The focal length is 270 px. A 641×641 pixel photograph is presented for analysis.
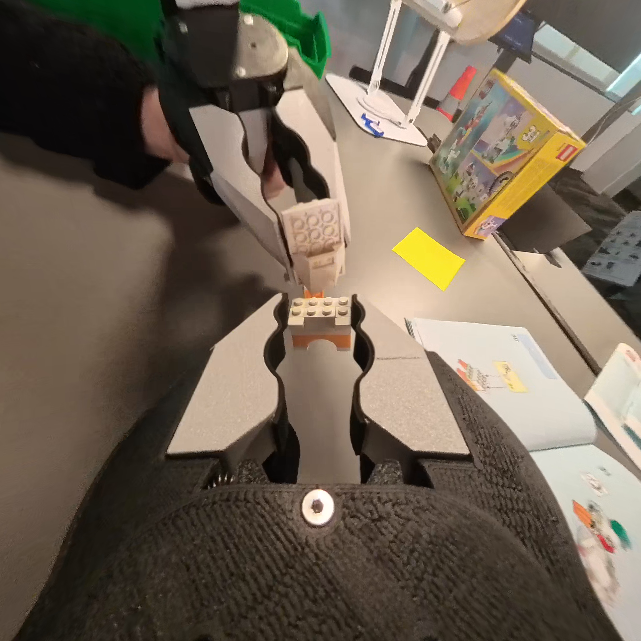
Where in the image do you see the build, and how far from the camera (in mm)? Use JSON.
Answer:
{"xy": [313, 242], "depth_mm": 151}

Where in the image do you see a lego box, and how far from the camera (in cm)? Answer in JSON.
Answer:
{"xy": [503, 156], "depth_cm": 34.5}

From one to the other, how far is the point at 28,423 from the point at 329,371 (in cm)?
17.0

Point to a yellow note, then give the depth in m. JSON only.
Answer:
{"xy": [428, 258], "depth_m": 0.335}

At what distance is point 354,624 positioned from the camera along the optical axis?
3.8 cm

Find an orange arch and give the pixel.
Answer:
(321,339)

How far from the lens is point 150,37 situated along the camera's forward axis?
0.28m

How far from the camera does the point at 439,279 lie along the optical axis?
31.8 centimetres

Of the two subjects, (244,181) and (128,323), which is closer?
(244,181)

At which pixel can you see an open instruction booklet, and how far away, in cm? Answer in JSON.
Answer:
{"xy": [485, 374], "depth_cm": 25.3}

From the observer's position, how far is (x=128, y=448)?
0.212 ft

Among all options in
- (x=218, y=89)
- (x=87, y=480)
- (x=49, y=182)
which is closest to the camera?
(x=87, y=480)

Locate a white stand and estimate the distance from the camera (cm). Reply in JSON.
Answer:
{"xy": [392, 104], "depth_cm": 60.2}

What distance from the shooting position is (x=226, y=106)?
159mm

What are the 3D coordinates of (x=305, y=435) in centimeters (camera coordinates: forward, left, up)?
(17.7, 1.0, -7.6)

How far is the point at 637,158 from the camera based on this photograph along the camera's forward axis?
3.43 meters

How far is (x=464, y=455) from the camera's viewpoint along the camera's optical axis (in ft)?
0.20

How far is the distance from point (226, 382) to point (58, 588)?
48 millimetres

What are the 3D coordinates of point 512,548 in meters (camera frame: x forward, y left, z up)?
(0.046, -0.033, -0.039)

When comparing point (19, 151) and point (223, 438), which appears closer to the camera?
point (223, 438)

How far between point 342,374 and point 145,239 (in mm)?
190

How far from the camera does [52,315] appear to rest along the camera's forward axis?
16.4 cm

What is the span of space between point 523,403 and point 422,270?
165 mm
